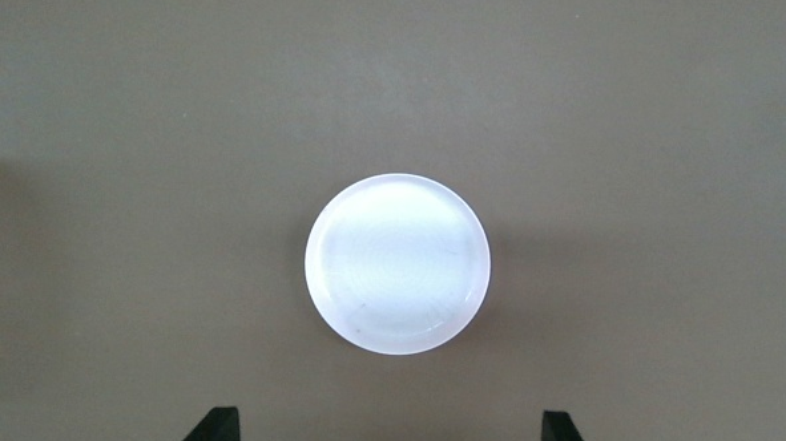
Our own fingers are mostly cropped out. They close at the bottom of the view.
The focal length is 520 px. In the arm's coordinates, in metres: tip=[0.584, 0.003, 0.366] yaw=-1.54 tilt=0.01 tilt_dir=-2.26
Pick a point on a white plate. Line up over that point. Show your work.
White plate: pixel (396, 259)
Where the gripper would land: (411, 250)
Gap right in the picture: about -0.015 m
Gap up in the picture: about -0.010 m
Picture right, in the arm's axes = (cos(yaw), sin(yaw)) = (cos(-1.54), sin(-1.54)) = (0.031, -1.000)
Picture up, in the arm's axes = (-sin(yaw), cos(yaw)) = (1.000, 0.031)
Move = gap right * picture right + gap up * picture up = -0.015 * (0.031, -1.000) + (-0.010) * (1.000, 0.031) = (-0.010, 0.015) m
Goal = tip + move = (0.584, 0.003) + (-0.010, 0.015) = (0.574, 0.018) m
Distance to move = sqrt((-0.010)^2 + 0.015^2) = 0.018 m
Lined up to begin with (within 0.02 m)? 0.018 < 0.02, so yes
